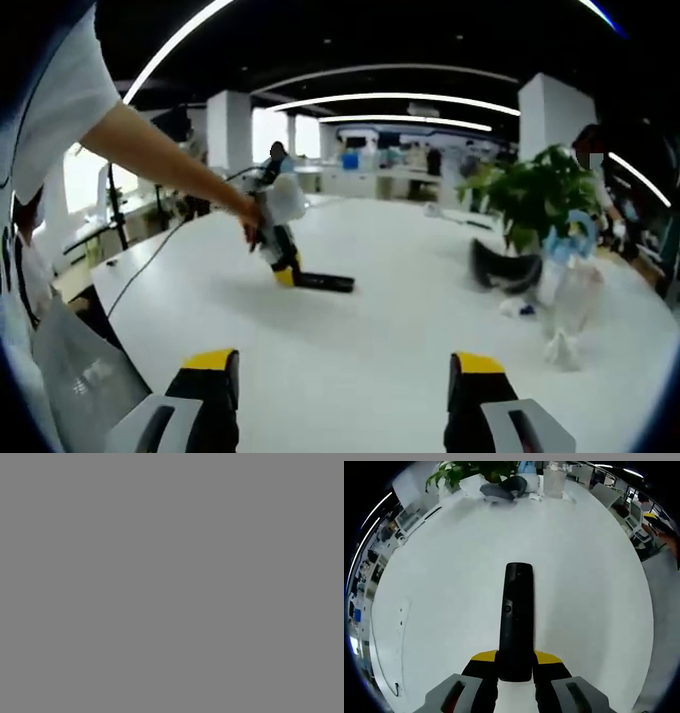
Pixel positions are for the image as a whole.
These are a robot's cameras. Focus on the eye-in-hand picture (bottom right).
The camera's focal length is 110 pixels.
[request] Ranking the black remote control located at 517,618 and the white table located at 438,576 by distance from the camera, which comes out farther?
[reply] That's the white table.
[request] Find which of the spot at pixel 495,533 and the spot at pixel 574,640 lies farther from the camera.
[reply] The spot at pixel 495,533 is more distant.
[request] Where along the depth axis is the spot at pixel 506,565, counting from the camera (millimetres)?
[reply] 165 mm.
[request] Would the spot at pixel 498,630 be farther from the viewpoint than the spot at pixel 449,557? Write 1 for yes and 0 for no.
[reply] 0
